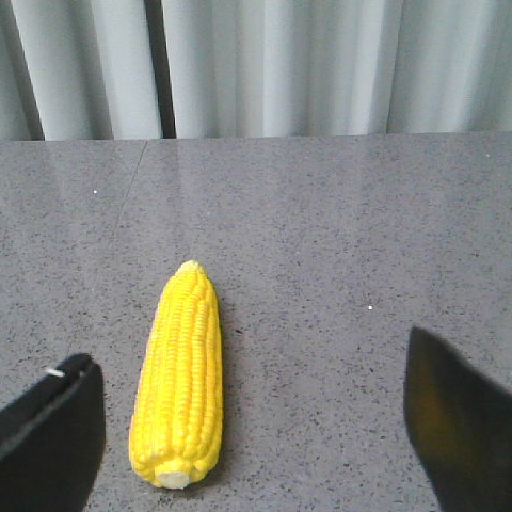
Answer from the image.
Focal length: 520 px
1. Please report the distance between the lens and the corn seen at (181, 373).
30.3 centimetres.
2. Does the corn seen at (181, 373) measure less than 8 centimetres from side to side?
Yes.
